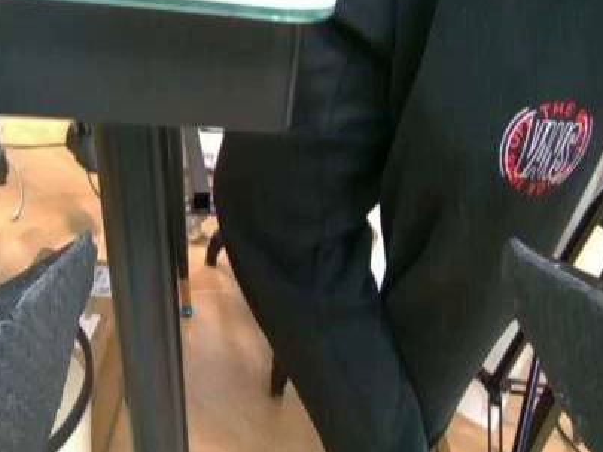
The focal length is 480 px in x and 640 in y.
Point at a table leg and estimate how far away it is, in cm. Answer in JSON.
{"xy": [130, 152], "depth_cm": 26.1}
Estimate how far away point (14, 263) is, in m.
1.297
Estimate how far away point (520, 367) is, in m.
0.942
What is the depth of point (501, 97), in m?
0.383
